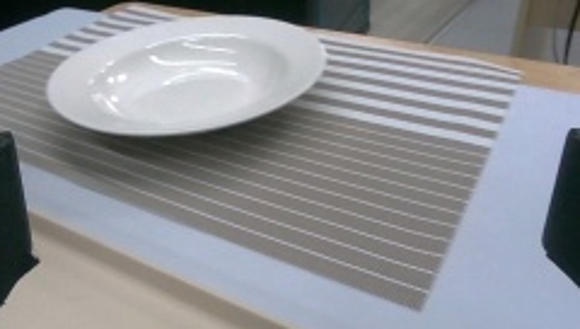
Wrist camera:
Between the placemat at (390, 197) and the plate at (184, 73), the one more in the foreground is the placemat.
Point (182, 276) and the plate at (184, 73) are 25 centimeters apart.
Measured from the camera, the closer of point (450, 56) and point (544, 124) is point (544, 124).
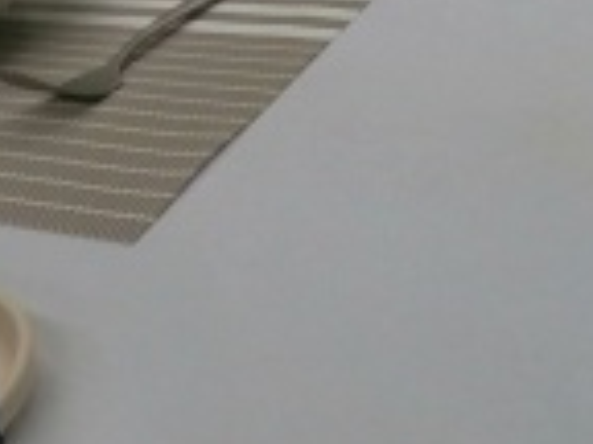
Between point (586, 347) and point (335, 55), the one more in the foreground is point (586, 347).
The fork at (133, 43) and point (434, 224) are 19 centimeters apart.
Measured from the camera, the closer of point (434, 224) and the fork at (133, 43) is point (434, 224).
